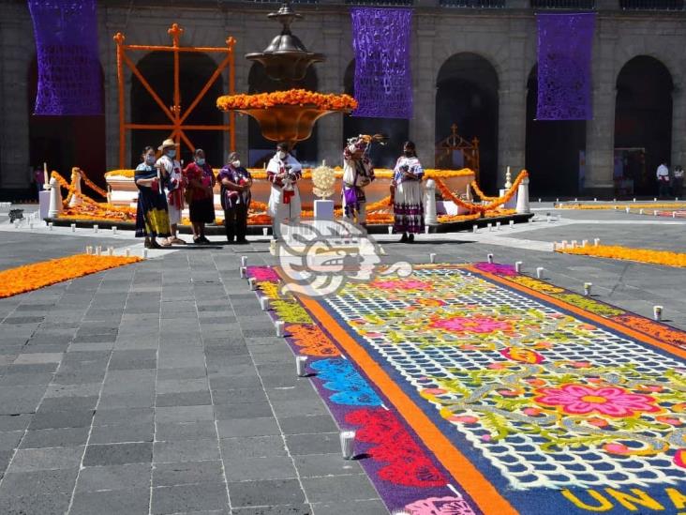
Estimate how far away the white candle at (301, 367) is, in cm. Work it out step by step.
Endpoints: (301, 355), (301, 377)
Actual size ~ 15.2 cm
Apparent size = 377 - 355 = 22 px
Focal length ~ 950 px
Distance = focal length * actual size / apparent size = 950 * 15.2 / 22 = 656.4 cm
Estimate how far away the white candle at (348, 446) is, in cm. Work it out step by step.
Endpoints: (347, 430), (347, 459)
Actual size ~ 14.8 cm
Apparent size = 459 - 430 = 29 px
Distance = focal length * actual size / apparent size = 950 * 14.8 / 29 = 484.8 cm
